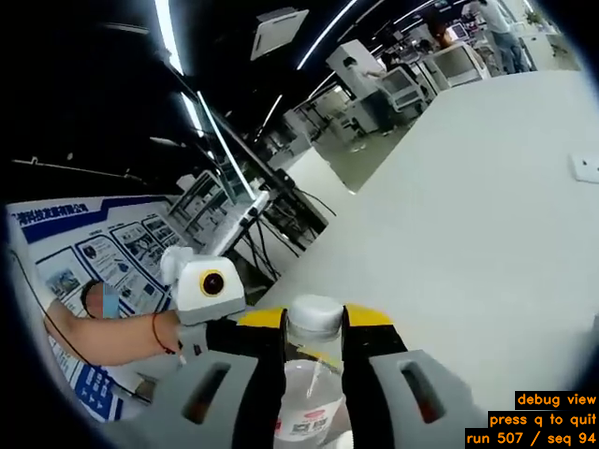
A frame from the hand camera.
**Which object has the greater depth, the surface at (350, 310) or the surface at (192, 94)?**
The surface at (192, 94) lies farther out.

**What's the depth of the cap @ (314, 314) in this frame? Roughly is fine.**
Roughly 10 centimetres from the viewpoint.

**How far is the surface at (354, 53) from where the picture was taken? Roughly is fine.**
Roughly 280 centimetres from the viewpoint.

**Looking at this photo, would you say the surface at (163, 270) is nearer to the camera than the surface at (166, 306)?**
Yep.

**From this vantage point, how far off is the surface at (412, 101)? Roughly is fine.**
Close to 202 centimetres.

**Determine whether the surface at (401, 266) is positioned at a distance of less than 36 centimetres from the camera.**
Yep.

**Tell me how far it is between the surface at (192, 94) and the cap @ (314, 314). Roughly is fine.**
Roughly 53 centimetres.

